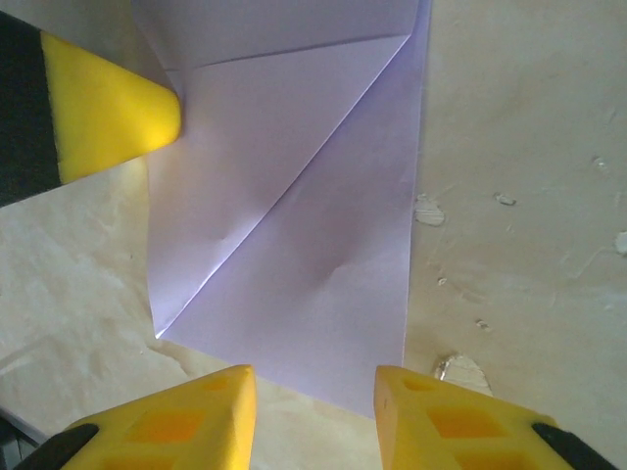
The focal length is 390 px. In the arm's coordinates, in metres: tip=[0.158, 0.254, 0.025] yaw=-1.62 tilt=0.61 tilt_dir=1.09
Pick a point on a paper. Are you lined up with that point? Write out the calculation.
Paper: pixel (281, 193)
Where the gripper would land if it went straight down: (350, 353)
Gap right in the image ≈ -0.022 m
Gap up in the image ≈ 0.044 m
Image right, in the arm's axes = (cos(yaw), sin(yaw)) = (cos(-1.62), sin(-1.62)) = (-0.049, -0.999)
Image up, in the arm's axes = (-sin(yaw), cos(yaw)) = (0.999, -0.049)
Move = gap right × image right + gap up × image up = -0.022 × (-0.049, -0.999) + 0.044 × (0.999, -0.049) = (0.045, 0.020) m
New position = tip + move = (0.158, 0.254) + (0.045, 0.020) = (0.203, 0.274) m
Length of the move = √(0.045² + 0.020²) = 0.049 m
Lined up (within 0.02 m)? 0.049 ≥ 0.02, so no
